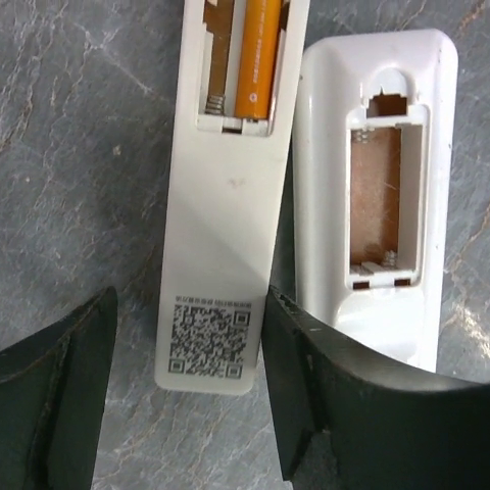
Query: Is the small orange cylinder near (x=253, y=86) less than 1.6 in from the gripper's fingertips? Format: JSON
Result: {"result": false}
